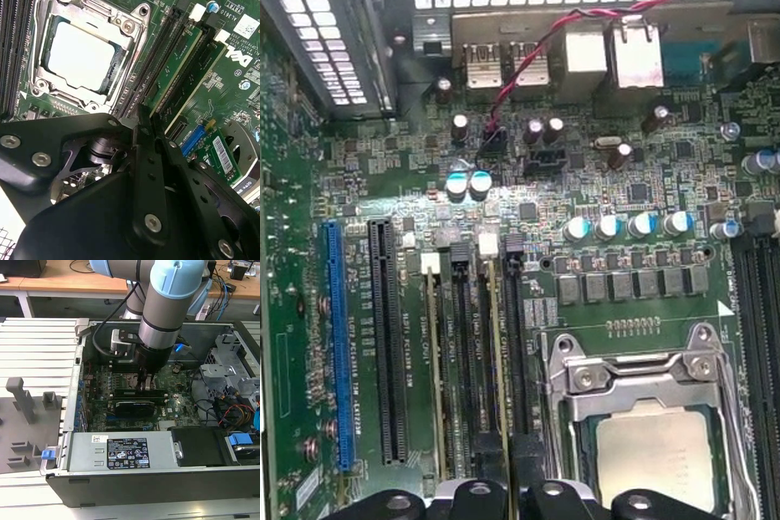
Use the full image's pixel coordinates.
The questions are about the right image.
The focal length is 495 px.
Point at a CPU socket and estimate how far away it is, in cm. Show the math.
Position in the image: (645, 434)
Edges: (547, 439), (739, 425)
Apparent size = √((739 - 547)² + (439 - 425)²) = 193 px
Real size ≈ 7.5 cm
Distance = focal length × real size / apparent size = 495 × 7.5 / 193 = 19.2 cm
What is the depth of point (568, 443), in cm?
18.6
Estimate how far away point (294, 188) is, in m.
0.14
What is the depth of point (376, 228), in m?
0.18
